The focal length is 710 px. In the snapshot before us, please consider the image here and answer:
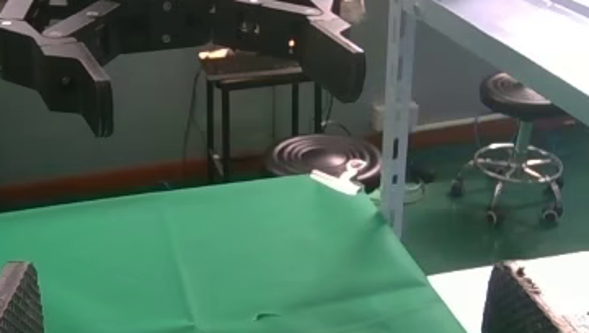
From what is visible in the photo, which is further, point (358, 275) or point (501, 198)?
point (501, 198)

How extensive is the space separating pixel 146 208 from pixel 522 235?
1.688 metres

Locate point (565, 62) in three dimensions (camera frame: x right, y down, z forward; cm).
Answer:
(19.5, -7.3, 55.0)

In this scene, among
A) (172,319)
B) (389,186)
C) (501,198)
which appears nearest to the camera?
(172,319)

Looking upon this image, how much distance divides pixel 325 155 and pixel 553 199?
2.772ft

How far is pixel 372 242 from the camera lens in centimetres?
82.6

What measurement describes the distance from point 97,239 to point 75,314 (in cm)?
14.2

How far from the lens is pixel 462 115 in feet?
9.380

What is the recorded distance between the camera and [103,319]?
69.0 cm

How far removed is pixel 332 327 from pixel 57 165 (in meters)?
1.964

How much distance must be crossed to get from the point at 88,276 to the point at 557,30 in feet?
1.680

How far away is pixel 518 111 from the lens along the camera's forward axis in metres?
2.232

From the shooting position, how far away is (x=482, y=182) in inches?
102.67

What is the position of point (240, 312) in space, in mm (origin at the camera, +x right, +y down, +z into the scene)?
(-55, 148, 707)

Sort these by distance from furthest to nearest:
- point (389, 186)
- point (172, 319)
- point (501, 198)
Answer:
point (501, 198), point (389, 186), point (172, 319)

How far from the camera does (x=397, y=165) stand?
0.848 m

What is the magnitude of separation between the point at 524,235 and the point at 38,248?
1819mm

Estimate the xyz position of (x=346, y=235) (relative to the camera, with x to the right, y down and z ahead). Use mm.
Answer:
(59, 82, 834)

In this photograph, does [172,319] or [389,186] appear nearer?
[172,319]

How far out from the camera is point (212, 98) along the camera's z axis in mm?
2348

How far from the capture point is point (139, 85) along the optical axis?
2410 mm

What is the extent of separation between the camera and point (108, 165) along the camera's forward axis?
8.210ft
